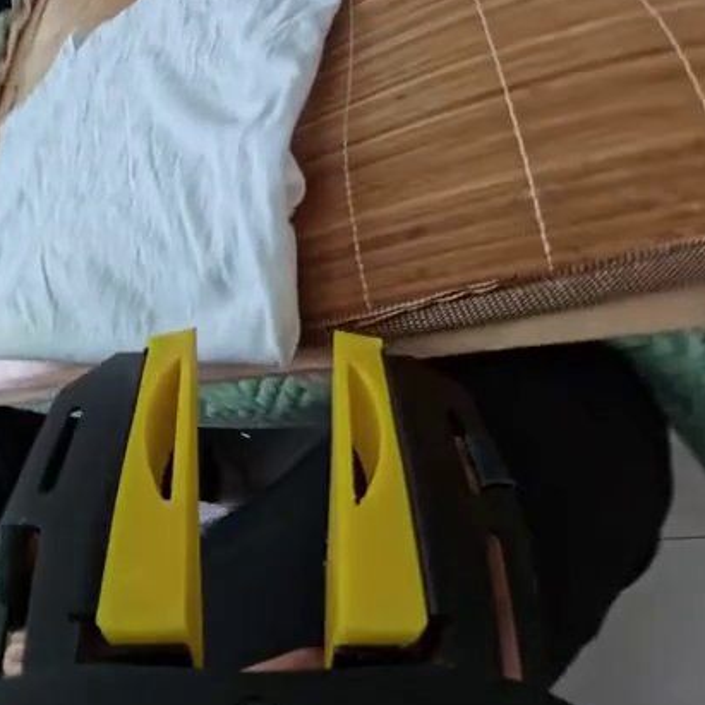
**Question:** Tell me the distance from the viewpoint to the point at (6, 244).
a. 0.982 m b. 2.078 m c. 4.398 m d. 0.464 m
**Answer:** d. 0.464 m

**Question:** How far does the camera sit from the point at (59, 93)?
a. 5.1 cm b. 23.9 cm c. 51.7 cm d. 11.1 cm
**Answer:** c. 51.7 cm

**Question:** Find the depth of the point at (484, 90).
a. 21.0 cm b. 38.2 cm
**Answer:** a. 21.0 cm

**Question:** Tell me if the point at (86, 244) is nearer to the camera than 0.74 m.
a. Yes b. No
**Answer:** a. Yes

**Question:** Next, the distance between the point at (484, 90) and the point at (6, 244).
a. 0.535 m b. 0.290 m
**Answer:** a. 0.535 m

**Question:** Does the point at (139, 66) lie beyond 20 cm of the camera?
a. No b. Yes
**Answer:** b. Yes

